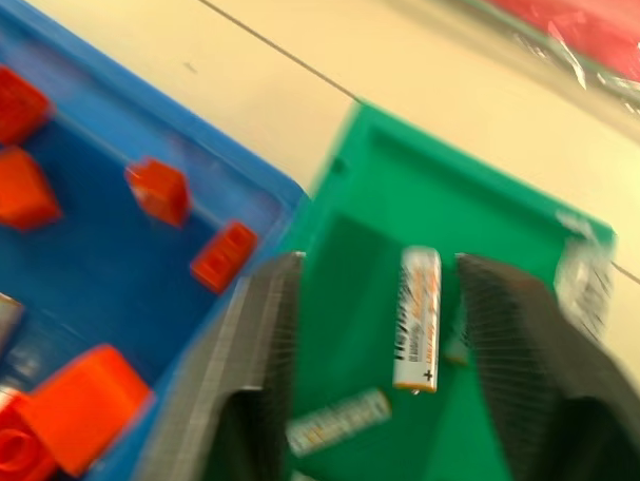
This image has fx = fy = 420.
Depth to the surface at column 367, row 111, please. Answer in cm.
16.7 cm
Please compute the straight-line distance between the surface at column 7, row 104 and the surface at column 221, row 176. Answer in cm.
11.1 cm
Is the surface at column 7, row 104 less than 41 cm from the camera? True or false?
true
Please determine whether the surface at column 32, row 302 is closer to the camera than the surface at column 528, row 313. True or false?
false
